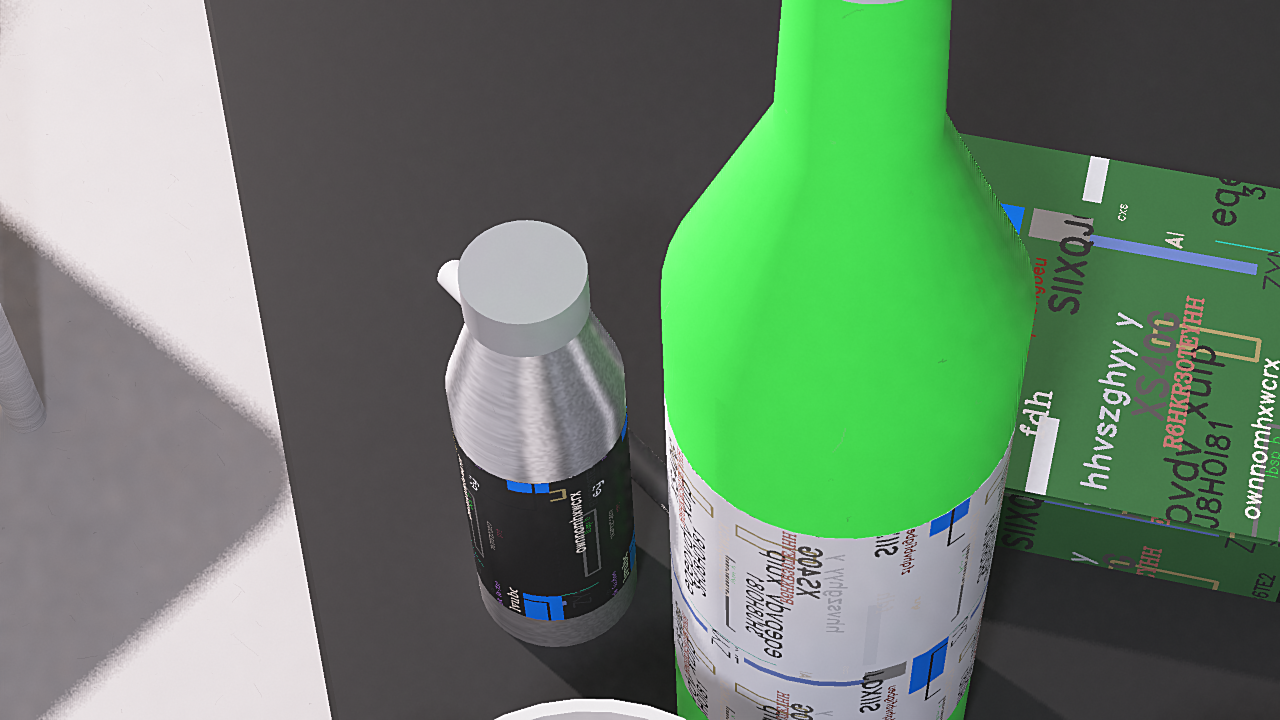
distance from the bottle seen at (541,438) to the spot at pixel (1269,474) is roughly 8.1 in
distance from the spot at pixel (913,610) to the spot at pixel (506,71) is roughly 12.1 in
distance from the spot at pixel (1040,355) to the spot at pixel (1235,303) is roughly 2.3 in
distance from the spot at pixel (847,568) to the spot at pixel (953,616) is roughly 1.9 in
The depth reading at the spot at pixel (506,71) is 30.4 in.
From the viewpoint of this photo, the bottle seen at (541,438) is 22.3 in away.
